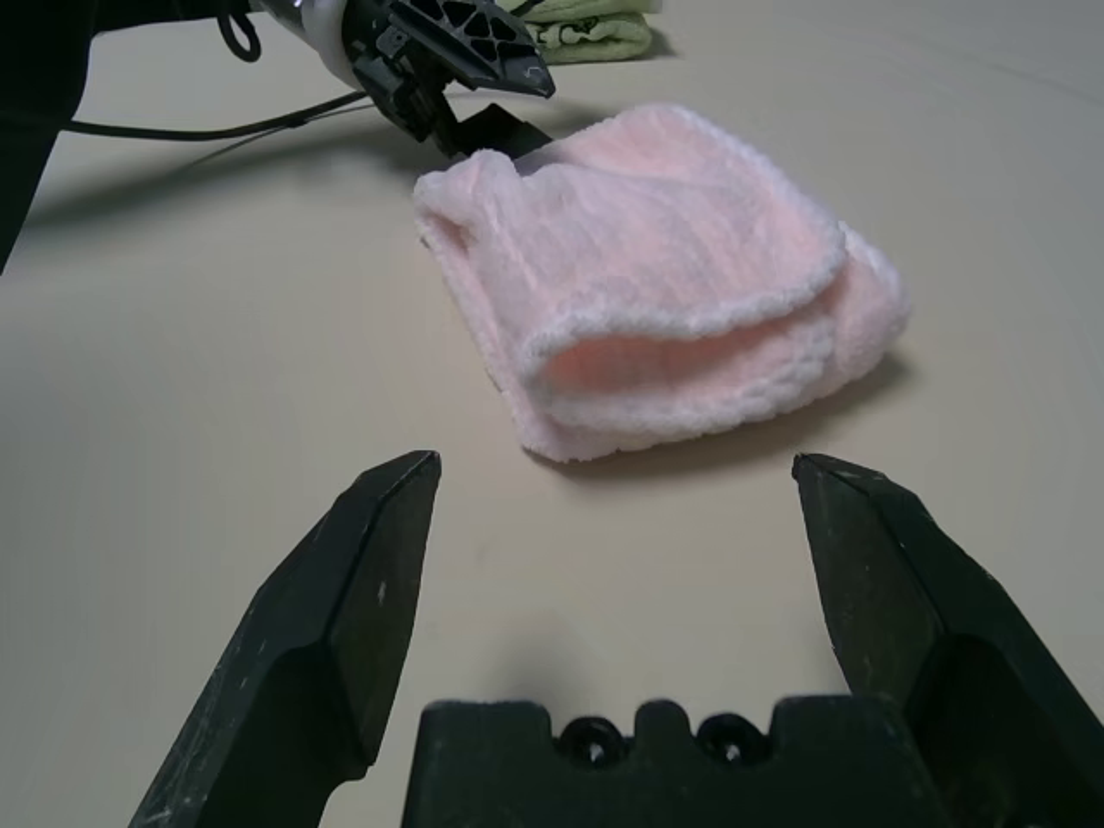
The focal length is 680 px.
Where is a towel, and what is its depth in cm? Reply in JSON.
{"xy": [664, 285], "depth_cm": 19.7}
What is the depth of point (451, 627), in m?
0.166
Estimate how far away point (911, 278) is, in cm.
27.1
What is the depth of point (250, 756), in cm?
6.8
